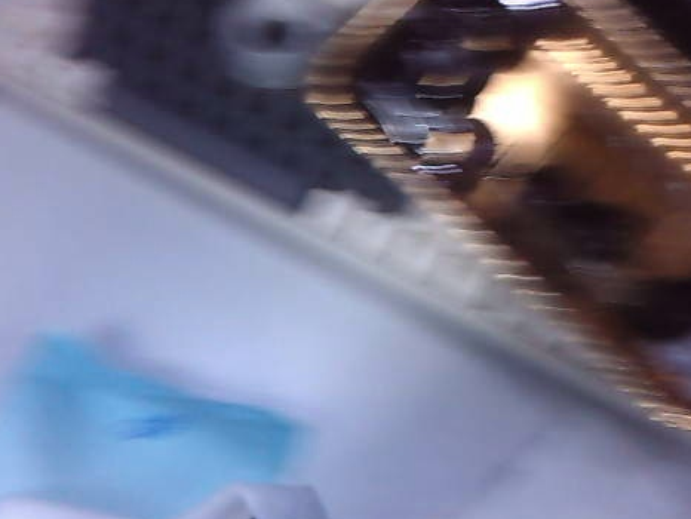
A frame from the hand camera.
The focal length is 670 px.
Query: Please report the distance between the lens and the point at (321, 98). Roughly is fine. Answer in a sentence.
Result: The photo places the point at (321, 98) at a depth of 315 mm.
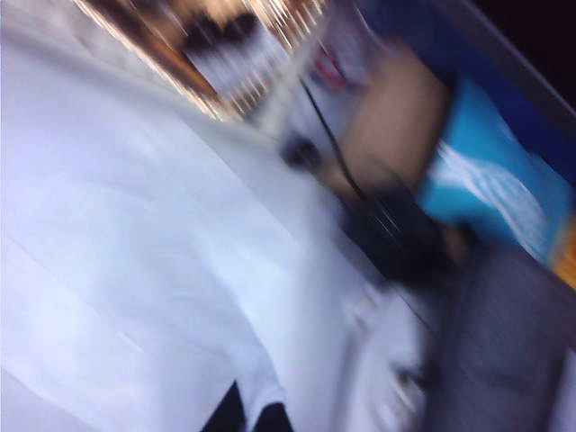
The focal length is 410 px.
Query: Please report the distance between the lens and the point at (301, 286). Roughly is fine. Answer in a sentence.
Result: The photo places the point at (301, 286) at a depth of 342 mm.
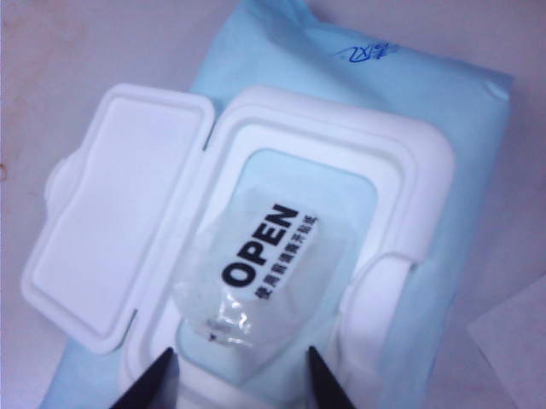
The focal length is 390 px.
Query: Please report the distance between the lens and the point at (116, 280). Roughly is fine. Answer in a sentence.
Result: The photo places the point at (116, 280) at a depth of 134 mm.
